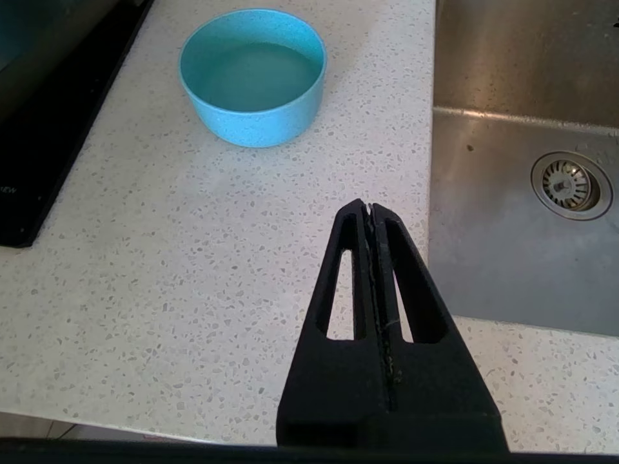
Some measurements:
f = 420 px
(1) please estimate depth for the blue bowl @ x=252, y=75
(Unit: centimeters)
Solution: about 37.4 cm
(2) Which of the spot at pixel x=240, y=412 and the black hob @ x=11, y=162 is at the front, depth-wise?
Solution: the spot at pixel x=240, y=412
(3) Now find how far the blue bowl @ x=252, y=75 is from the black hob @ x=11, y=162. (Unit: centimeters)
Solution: about 20.9 cm
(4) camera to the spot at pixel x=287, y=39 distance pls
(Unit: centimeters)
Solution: about 36.5 cm
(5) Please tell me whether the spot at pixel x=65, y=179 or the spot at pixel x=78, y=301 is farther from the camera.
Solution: the spot at pixel x=65, y=179
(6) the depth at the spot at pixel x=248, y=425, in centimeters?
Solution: about 25.6 cm
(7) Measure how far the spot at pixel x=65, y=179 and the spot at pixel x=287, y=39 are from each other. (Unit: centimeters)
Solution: about 21.9 cm
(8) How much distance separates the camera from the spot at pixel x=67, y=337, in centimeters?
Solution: about 28.3 cm
